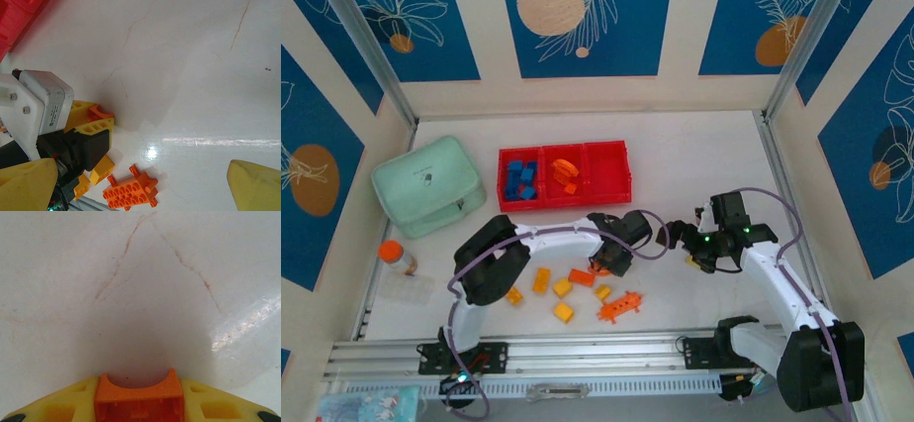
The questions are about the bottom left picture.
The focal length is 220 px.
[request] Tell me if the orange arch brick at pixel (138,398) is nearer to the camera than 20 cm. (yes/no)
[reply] yes
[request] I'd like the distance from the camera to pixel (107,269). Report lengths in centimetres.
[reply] ~8.4 cm
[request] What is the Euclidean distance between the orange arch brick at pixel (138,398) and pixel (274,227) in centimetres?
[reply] ~7.9 cm
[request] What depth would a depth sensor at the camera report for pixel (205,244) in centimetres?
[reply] ~8.1 cm
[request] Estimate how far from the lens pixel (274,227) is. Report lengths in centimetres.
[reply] ~7.8 cm
